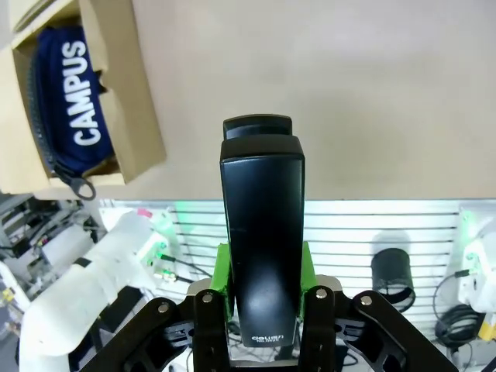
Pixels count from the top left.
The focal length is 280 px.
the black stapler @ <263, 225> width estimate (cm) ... 2.7
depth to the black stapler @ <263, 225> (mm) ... 97
